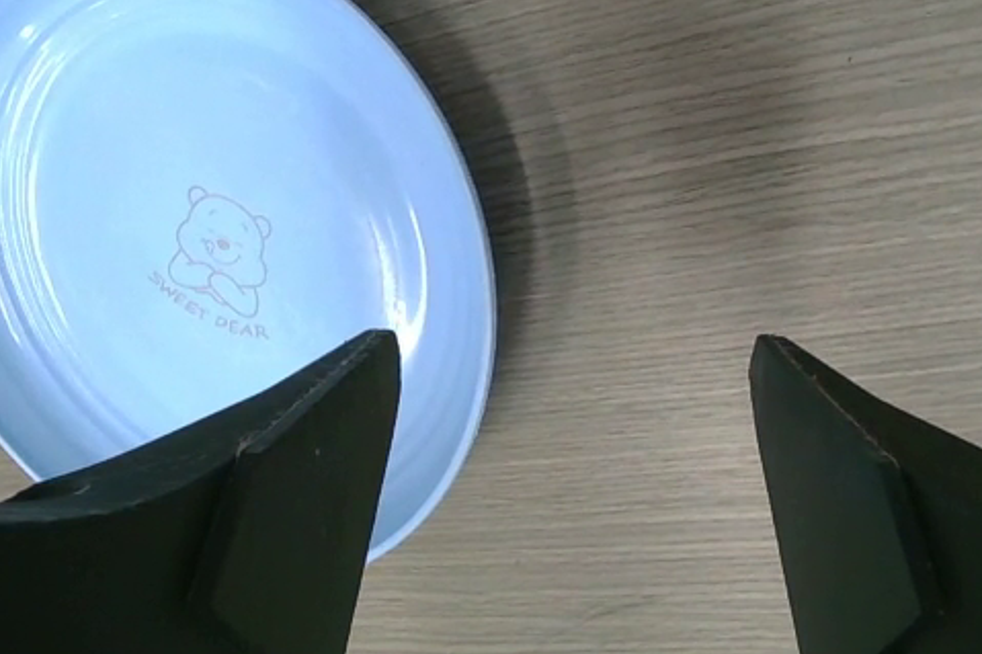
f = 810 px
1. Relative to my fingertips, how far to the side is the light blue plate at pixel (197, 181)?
11.5 cm left to line up with the light blue plate.
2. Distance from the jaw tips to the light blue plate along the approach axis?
The light blue plate is 8.9 cm ahead.
